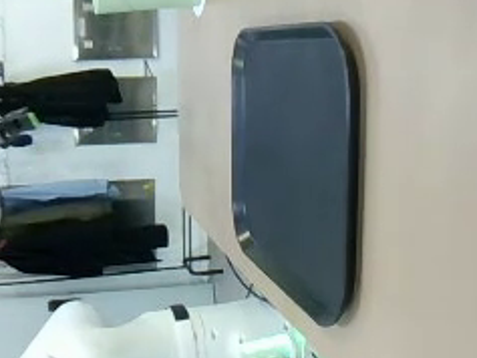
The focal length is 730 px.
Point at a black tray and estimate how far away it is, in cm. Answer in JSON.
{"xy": [296, 91], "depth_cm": 68.7}
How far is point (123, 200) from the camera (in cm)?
450.4
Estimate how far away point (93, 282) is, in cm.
453.5
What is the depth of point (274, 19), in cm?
74.9
